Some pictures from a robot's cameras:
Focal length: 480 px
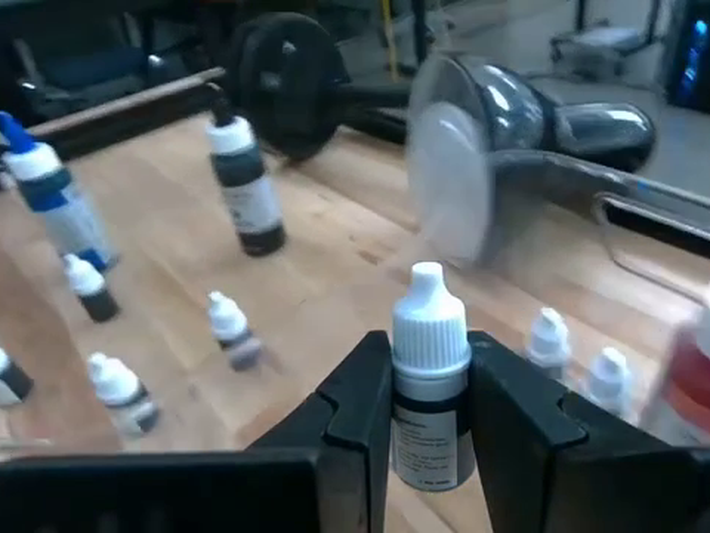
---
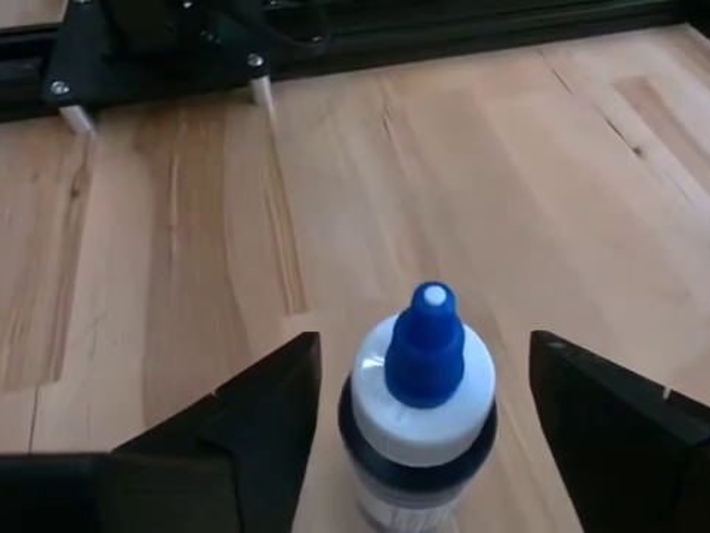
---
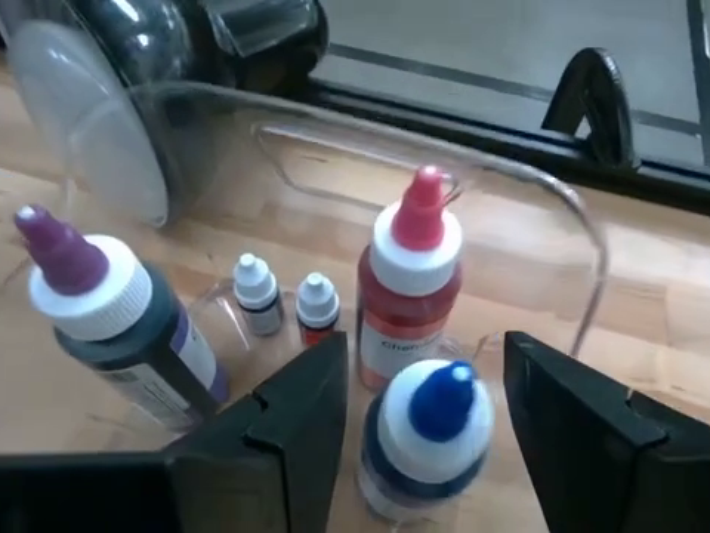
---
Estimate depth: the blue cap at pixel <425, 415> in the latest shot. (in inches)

around 4.3 inches

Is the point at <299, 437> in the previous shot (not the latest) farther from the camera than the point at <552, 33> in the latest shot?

no

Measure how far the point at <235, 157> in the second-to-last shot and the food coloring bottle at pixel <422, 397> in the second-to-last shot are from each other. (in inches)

around 8.8 inches

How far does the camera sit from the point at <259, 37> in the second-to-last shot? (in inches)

around 11.7 inches

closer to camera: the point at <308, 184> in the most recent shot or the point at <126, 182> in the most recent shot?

the point at <126, 182> in the most recent shot

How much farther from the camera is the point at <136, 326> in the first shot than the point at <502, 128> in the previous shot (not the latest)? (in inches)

1.7 inches

